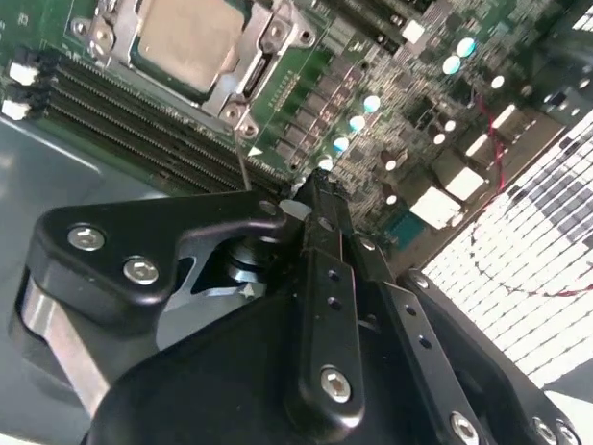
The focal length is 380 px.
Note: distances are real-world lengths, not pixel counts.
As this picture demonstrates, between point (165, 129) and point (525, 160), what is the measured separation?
0.601ft

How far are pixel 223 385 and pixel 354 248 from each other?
68 millimetres

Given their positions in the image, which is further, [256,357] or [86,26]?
[86,26]

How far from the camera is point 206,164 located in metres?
0.219

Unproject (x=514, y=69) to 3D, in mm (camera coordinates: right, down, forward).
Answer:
(109, -76, 188)

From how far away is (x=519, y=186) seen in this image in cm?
17.7

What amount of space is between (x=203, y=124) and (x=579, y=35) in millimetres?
180

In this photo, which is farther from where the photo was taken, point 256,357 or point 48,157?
point 48,157

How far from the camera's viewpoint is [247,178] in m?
0.221

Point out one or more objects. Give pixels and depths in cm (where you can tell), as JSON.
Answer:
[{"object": "thin red wire", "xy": [499, 160]}, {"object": "pale silver-grey cpu", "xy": [186, 34], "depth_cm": 17.5}, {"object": "shiny silver cover", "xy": [261, 47], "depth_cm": 18.2}, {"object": "green board", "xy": [308, 85], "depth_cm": 19.4}, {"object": "grille", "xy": [549, 269]}]

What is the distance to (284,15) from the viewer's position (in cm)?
17.6

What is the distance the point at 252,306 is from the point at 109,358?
0.094 feet

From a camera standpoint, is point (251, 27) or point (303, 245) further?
point (251, 27)

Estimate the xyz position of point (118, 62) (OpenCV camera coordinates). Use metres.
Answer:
(-0.089, -0.080, 0.188)

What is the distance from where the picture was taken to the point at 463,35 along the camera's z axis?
17.9cm

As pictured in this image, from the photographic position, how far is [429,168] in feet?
0.699

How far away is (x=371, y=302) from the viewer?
9.8cm

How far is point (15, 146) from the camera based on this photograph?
19.4cm
